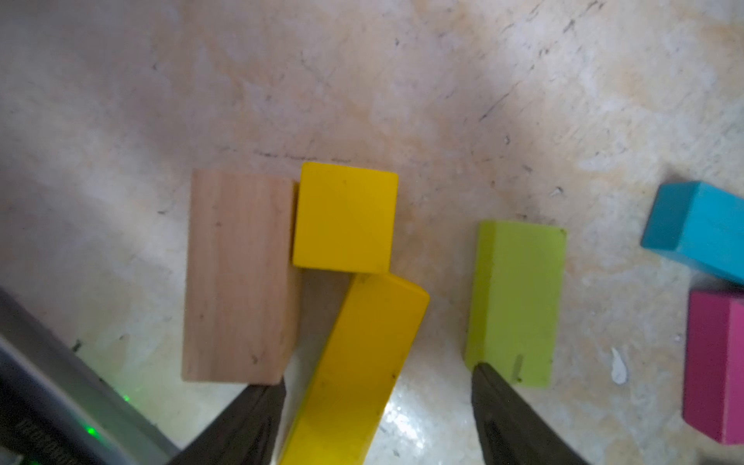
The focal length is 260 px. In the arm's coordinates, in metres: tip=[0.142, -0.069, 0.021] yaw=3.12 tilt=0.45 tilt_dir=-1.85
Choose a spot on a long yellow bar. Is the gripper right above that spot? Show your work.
Long yellow bar: at (374, 322)
Going straight down, the gripper lands at: (375, 375)
Gap right in the picture: about 0.000 m
Gap up in the picture: about 0.018 m
Picture right, in the arm's axes = (cos(yaw), sin(yaw)) = (cos(3.12), sin(3.12)) = (-1.000, 0.022)
Picture up, in the arm's axes = (-sin(yaw), cos(yaw)) = (-0.022, -1.000)
Move = gap right * picture right + gap up * picture up = 0.000 * (-1.000, 0.022) + 0.018 * (-0.022, -1.000) = (0.000, -0.018) m
Goal = tip + move = (0.142, -0.069) + (0.000, -0.018) = (0.142, -0.087) m
Distance to move = sqrt(0.000^2 + (-0.018)^2) = 0.018 m
Lined up (within 0.02 m)? 0.018 < 0.02, so yes
